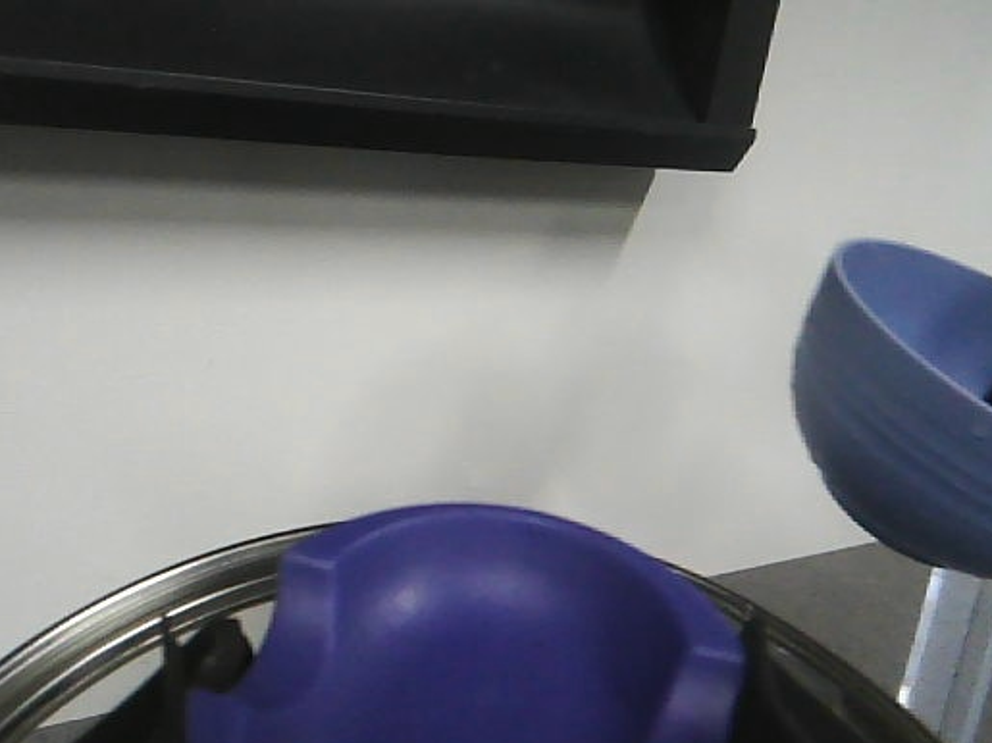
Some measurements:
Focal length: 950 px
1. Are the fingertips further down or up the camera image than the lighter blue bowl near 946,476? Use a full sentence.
The fingertips are further down in the camera image.
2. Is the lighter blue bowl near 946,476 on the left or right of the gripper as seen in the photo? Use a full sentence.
To center on the lighter blue bowl near 946,476, the arm must translate right.
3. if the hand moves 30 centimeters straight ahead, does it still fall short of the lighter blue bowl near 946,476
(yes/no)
No.
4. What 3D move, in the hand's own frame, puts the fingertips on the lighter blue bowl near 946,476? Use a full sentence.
The TCP reaches the lighter blue bowl near 946,476 after a tool-frame translation of 12.8 centimeters to the right, 3.2 centimeters down and 13.7 centimeters forward.
